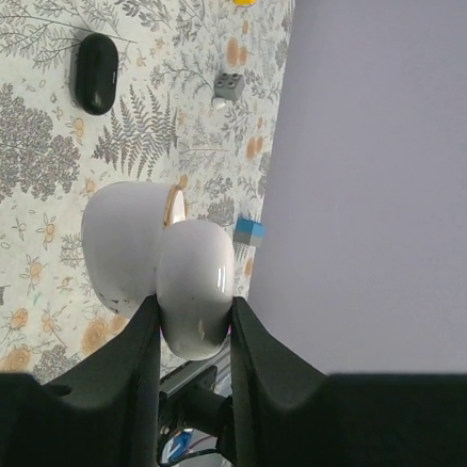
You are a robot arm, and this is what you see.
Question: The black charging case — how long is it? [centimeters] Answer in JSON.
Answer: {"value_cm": 6.5}

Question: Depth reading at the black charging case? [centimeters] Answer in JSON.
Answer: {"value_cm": 38.0}

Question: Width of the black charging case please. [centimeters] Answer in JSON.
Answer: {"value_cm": 3.4}

